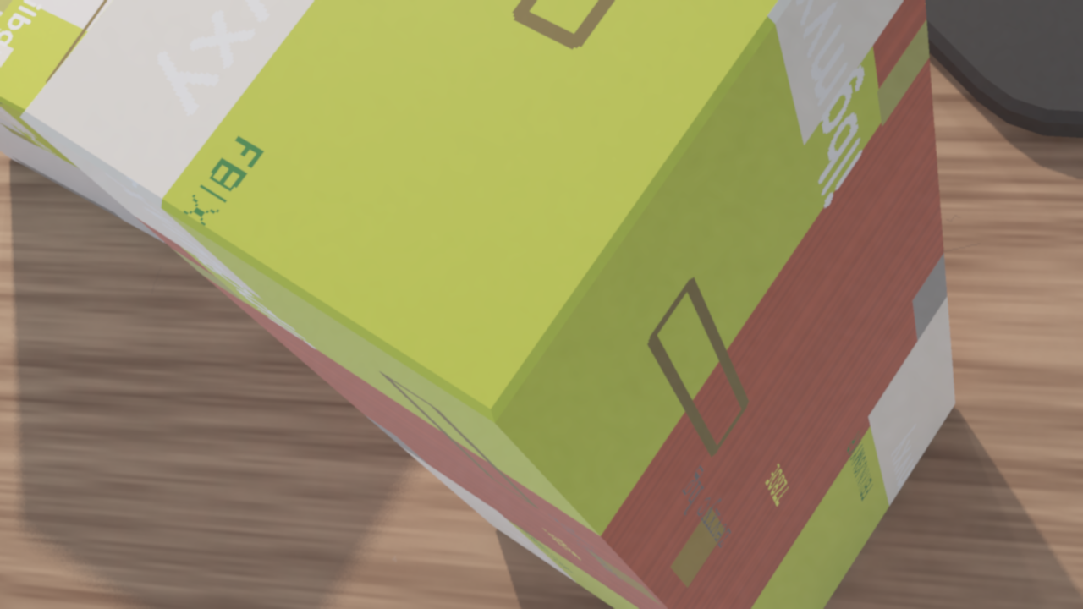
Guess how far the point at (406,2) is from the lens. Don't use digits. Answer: sixteen centimetres
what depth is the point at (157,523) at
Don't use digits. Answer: thirty-six centimetres
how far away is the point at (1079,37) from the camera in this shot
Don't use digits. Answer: thirty-three centimetres
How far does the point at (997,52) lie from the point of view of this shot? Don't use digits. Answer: thirty-four centimetres
